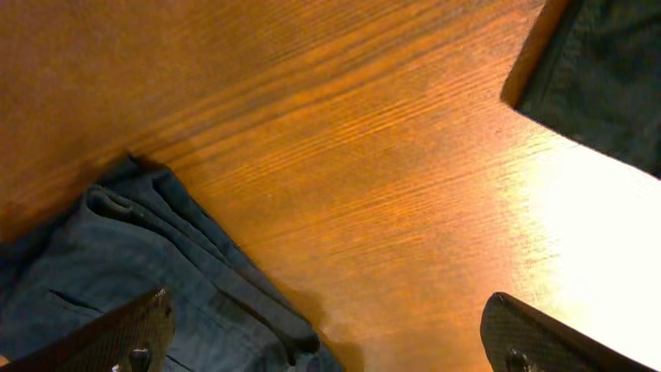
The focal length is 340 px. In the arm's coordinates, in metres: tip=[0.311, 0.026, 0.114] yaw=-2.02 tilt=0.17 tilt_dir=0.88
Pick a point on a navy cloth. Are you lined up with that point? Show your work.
Navy cloth: at (136, 242)
Spot straight below the gripper: (361, 165)
Error right in the image ≈ -0.172 m
Error up in the image ≈ -0.072 m
Image right, in the arm's axes = (cos(yaw), sin(yaw)) = (cos(-2.02), sin(-2.02)) = (-0.434, -0.901)
Image up, in the arm's axes = (-sin(yaw), cos(yaw)) = (0.901, -0.434)
Move = error right · image right + error up · image up = -0.172 · (-0.434, -0.901) + (-0.072) · (0.901, -0.434) = (0.010, 0.186) m
Target = tip + move = (0.311, 0.026) + (0.010, 0.186) = (0.321, 0.212) m
Length of the move = √(0.010² + 0.186²) = 0.186 m
Lined up (within 0.02 m)? 0.186 ≥ 0.02, so no
